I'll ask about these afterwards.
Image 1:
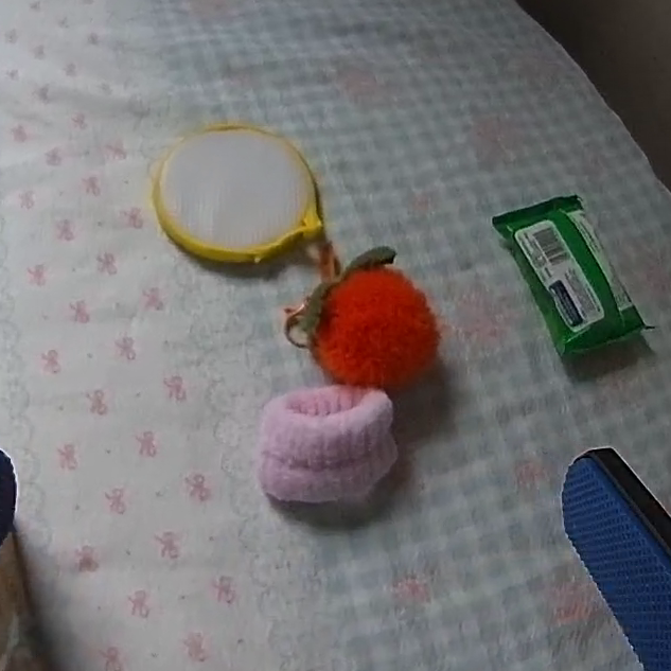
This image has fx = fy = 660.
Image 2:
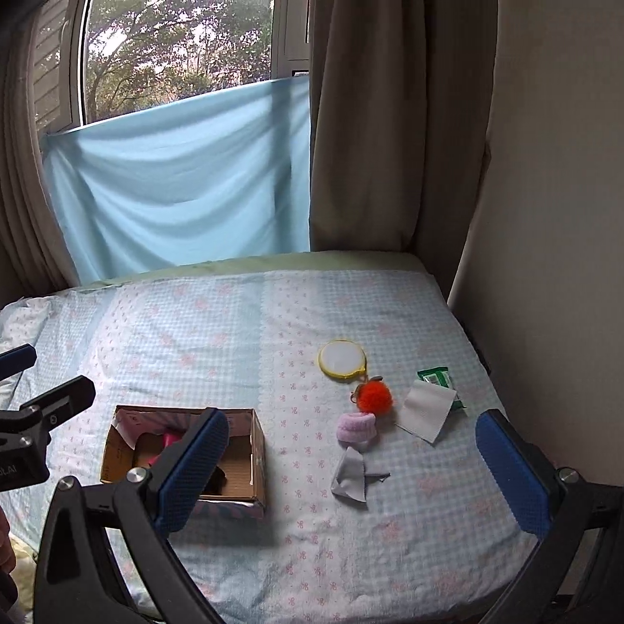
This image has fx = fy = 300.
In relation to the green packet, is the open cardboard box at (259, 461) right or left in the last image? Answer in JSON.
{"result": "left"}
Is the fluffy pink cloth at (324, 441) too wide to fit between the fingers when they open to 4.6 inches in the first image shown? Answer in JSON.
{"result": false}
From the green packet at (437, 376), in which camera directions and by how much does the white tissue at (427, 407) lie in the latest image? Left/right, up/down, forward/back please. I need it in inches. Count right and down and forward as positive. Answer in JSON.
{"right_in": -1.4, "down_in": 2.2, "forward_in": -2.1}
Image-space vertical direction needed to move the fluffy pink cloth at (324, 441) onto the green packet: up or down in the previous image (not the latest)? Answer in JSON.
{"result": "up"}
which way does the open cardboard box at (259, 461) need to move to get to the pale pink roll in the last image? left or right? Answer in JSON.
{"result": "right"}
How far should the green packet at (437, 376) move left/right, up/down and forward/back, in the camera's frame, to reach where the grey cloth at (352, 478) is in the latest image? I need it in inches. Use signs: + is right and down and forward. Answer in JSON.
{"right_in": -7.5, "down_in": 6.5, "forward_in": -5.8}
